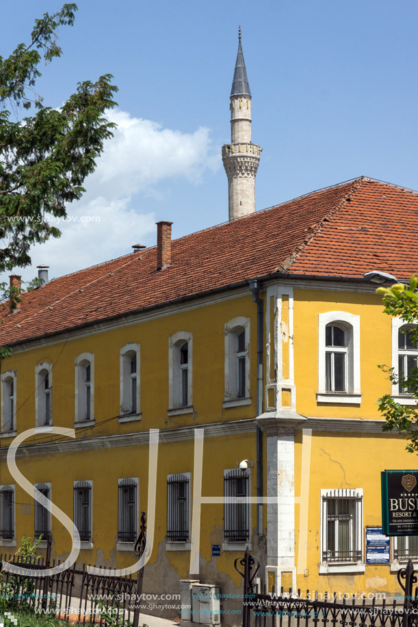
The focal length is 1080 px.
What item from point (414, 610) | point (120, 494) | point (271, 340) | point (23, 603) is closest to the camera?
point (414, 610)

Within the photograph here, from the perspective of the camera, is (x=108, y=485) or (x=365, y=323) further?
(x=108, y=485)

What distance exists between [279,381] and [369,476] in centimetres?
299

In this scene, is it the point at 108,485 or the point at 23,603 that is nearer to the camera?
the point at 23,603

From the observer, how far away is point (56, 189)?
2148cm

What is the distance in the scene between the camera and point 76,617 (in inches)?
914

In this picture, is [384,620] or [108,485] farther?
[108,485]

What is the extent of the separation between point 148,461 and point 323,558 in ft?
20.7

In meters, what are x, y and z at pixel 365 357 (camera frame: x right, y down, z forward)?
(3.51, 1.00, 24.08)

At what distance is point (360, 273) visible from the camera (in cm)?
2412

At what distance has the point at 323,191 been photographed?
29375mm

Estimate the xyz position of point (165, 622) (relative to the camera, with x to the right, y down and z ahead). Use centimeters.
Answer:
(-100, 718, 2495)

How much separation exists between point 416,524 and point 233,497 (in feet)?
17.5

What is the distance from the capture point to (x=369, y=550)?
2342 centimetres

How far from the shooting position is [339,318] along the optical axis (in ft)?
78.1

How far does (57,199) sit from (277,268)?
16.5ft

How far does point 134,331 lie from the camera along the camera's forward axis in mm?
28953

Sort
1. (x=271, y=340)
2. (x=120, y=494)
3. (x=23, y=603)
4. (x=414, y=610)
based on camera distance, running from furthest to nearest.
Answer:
1. (x=120, y=494)
2. (x=271, y=340)
3. (x=23, y=603)
4. (x=414, y=610)

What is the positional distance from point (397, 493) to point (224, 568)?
19.0 ft

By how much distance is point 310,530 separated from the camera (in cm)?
2288

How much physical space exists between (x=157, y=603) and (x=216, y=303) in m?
7.52

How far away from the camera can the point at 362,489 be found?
77.4 ft

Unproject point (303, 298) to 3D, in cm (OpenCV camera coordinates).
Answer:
(207, -33, 2359)
